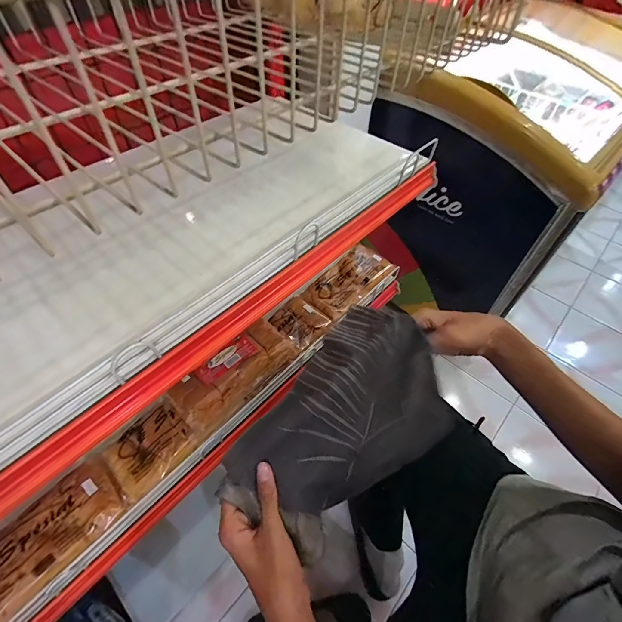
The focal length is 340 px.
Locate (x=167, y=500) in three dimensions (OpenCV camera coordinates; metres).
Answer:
(-0.231, 0.305, 0.553)

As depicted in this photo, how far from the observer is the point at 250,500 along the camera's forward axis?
380 mm

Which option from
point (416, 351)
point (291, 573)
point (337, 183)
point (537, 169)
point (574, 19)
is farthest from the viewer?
point (574, 19)

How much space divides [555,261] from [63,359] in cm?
191.3

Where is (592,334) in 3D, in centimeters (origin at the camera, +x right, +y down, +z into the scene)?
(115.5, 9.6, 140.9)

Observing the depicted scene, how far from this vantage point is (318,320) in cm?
69.6

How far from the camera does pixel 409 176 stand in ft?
1.879

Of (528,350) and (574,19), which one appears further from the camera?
(574,19)

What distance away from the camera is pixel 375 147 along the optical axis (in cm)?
62.1

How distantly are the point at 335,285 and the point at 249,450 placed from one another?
1.460 ft

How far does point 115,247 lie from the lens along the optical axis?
0.454m

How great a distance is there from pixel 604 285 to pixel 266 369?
1.670 meters

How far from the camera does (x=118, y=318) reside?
0.377 metres

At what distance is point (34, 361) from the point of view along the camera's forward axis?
343 millimetres

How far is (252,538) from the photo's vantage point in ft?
1.207

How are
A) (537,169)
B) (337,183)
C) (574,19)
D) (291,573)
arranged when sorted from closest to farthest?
(291,573) → (337,183) → (537,169) → (574,19)

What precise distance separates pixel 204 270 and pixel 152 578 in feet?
2.735

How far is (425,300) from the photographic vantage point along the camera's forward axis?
3.920 ft

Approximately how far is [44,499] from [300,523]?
0.376 metres

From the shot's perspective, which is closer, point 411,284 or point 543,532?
point 543,532

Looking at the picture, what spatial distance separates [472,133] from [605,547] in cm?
80.7

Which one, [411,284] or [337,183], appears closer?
[337,183]

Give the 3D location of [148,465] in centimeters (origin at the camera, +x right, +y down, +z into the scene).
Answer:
(-24.8, 23.6, 52.5)
